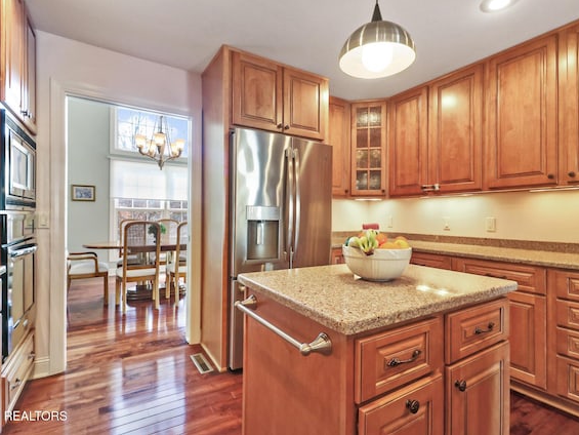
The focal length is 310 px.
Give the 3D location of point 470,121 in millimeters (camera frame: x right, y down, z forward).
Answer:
(1534, -809, 2508)

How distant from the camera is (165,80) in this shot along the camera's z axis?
267 cm

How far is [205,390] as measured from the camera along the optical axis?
208 centimetres

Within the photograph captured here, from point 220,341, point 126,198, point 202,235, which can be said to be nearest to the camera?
point 220,341

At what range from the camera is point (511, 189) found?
7.44 feet

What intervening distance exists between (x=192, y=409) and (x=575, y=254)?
9.09ft

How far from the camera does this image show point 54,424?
1742 mm

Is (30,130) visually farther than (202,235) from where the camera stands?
No

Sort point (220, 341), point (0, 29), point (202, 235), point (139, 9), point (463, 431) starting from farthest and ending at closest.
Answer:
1. point (202, 235)
2. point (220, 341)
3. point (139, 9)
4. point (0, 29)
5. point (463, 431)

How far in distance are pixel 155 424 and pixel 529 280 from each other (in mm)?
2414

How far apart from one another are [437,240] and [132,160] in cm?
557

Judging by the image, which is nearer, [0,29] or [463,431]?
[463,431]

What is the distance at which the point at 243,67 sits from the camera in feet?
7.73

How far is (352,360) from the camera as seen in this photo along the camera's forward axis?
789 mm

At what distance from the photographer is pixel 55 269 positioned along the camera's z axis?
7.51 feet

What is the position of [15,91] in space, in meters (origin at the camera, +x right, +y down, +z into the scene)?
(-1.51, -0.70, 1.76)

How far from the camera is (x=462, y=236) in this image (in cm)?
283

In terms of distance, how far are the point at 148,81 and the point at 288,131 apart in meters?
1.24

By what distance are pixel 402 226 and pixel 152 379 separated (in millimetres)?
2760

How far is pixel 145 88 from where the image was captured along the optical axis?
2.58 metres

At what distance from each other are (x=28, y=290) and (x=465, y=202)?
3.49 metres

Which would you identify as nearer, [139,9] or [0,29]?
[0,29]

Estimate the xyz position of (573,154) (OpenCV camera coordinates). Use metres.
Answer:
(1.88, -0.42, 1.93)
